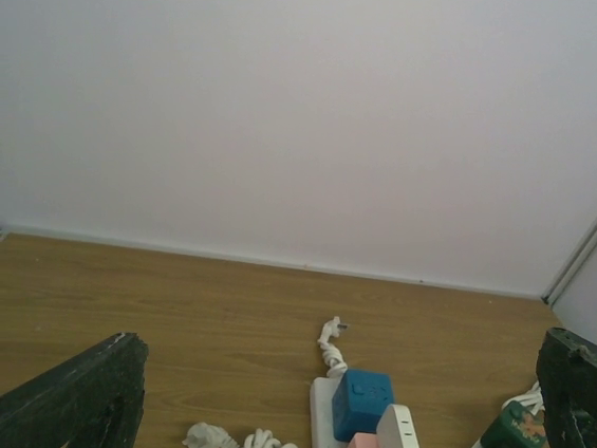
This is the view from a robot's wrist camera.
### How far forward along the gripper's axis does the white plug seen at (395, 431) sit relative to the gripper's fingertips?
Moving straight along its axis, the tool tip reaches the level of the white plug seen at (395, 431) after 19.4cm.

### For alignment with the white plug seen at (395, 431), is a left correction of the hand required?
No

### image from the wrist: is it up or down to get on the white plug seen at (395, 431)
For pointing at the white plug seen at (395, 431), the required shift in the wrist image is down.

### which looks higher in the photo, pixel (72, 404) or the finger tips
In the photo, the finger tips appear higher than pixel (72, 404).

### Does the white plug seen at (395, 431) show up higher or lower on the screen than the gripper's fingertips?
In the 2D image, the white plug seen at (395, 431) appears lower than the gripper's fingertips.

